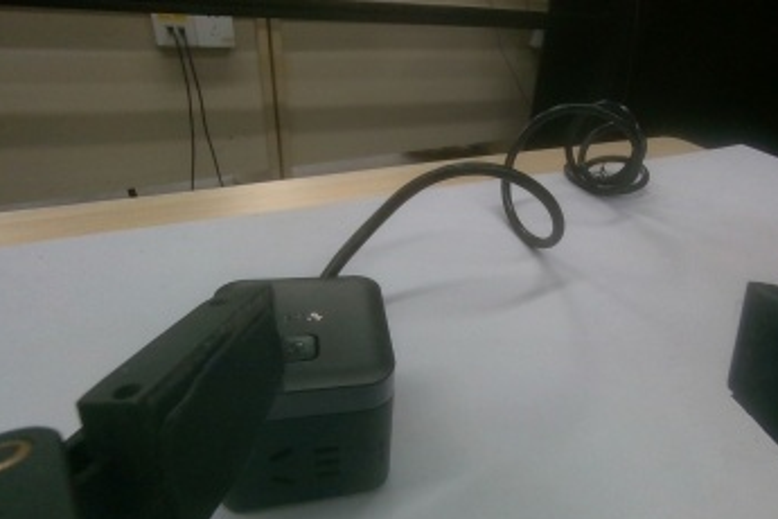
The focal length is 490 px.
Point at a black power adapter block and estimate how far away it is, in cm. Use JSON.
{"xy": [321, 447], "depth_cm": 15.9}
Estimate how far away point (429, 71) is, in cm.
152.9
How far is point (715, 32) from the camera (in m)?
1.075
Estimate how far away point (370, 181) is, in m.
0.461
